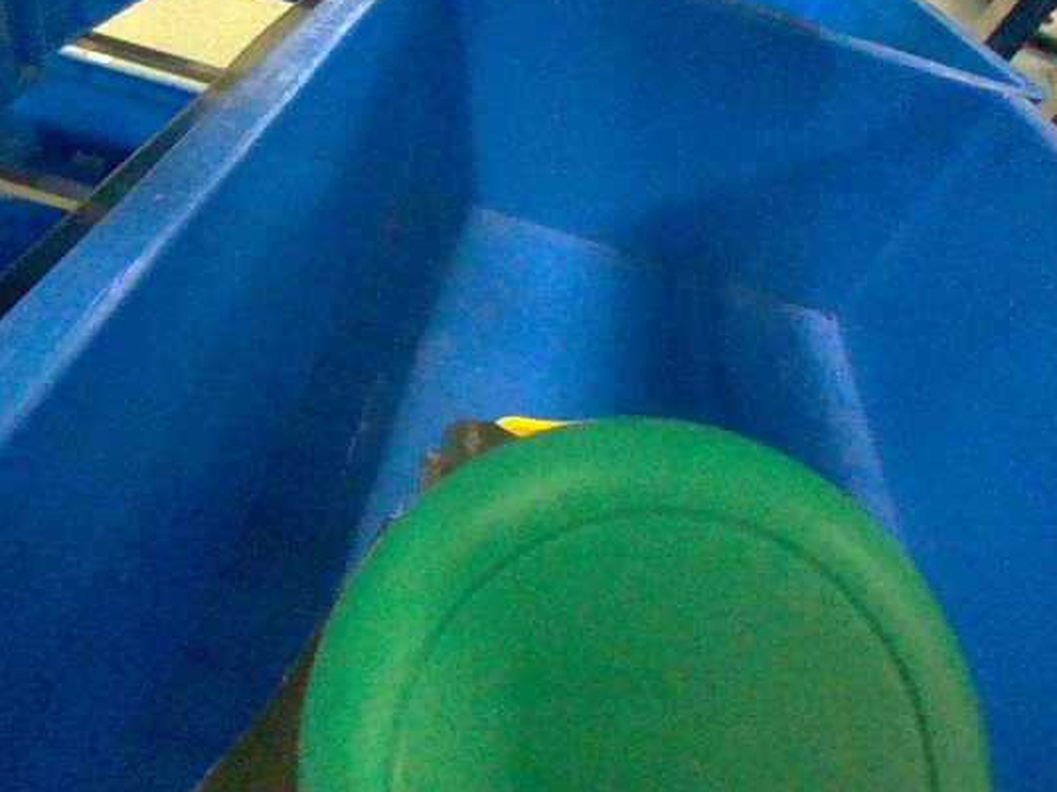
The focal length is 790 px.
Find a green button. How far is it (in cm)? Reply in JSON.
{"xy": [650, 636], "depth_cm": 6.8}
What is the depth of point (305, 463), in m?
0.35
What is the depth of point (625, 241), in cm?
52.9
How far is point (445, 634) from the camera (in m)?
0.07
